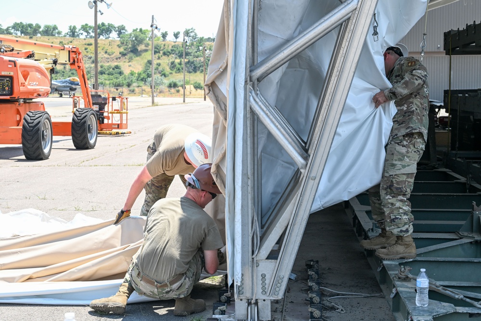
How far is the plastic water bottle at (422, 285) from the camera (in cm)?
339.8
